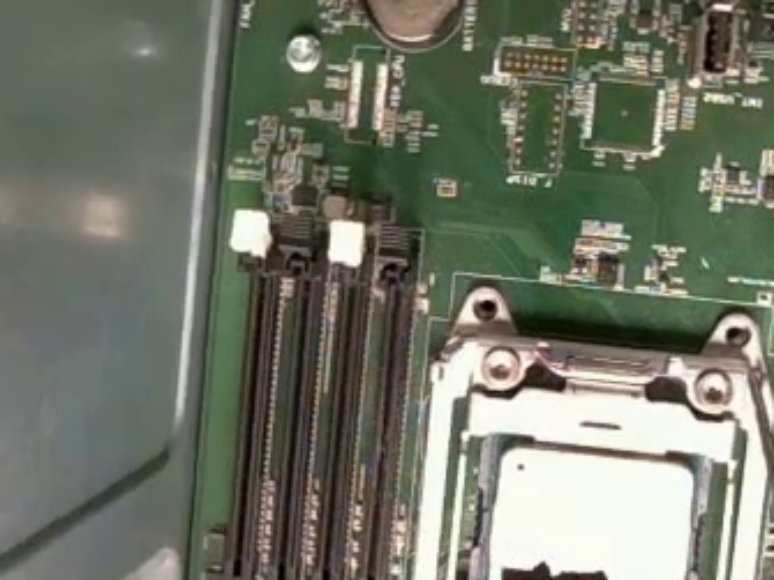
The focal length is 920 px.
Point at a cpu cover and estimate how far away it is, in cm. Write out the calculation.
Position in the image: (601, 370)
Opposite edges: (419, 475), (765, 518)
Size in pixels = √((765 - 419)² + (518 - 475)²) = 349 px
Physical size ≈ 7.8 cm
Distance from the camera = focal length · physical size / size in pixels = 920 · 7.8 / 349 = 20.6 cm
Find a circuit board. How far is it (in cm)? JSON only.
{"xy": [689, 149], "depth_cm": 20.2}
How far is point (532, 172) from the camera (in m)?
0.204
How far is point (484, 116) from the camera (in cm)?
20.4
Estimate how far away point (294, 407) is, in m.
0.205
